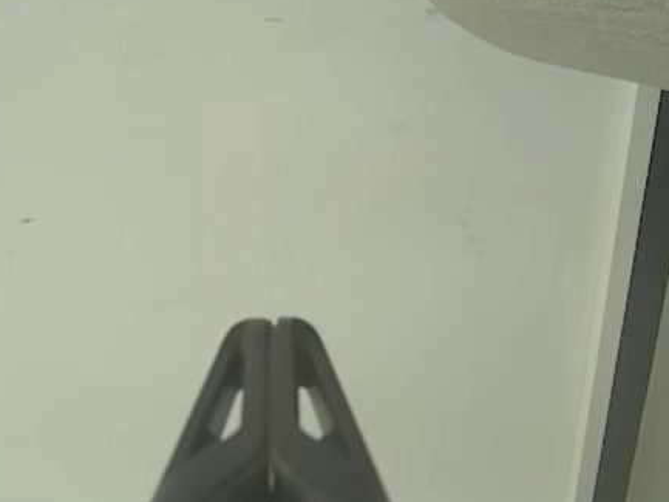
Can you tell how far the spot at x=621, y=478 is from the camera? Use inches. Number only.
32.0
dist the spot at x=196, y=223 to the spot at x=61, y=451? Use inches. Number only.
10.4
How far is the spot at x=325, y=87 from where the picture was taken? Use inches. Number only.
24.1
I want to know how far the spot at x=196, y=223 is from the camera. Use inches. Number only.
25.0
